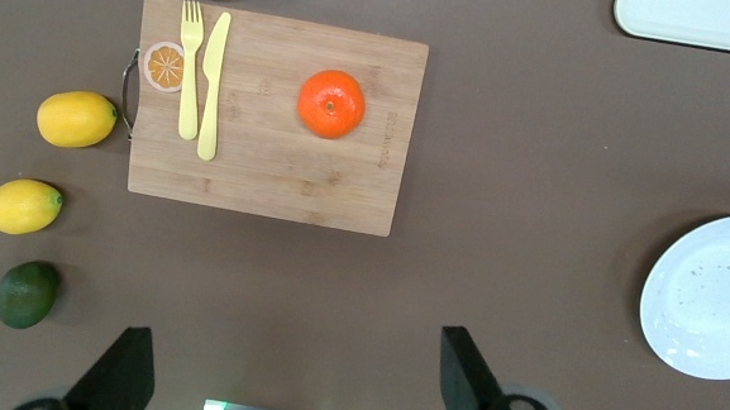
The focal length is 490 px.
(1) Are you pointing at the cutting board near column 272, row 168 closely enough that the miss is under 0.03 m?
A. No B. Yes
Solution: A
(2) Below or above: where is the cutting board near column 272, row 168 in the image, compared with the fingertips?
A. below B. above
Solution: B
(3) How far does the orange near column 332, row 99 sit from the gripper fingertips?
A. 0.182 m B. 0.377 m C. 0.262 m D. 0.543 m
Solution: B
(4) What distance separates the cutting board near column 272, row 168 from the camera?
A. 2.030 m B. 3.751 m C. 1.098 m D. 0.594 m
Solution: D
